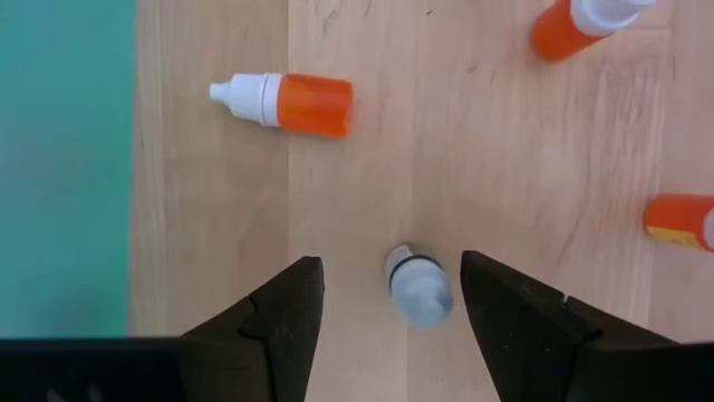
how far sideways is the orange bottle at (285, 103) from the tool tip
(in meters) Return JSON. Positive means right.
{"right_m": -0.035}
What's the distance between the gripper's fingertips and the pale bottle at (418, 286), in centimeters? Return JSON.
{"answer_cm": 1.4}
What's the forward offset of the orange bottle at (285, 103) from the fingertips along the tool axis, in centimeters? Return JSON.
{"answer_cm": 2.6}
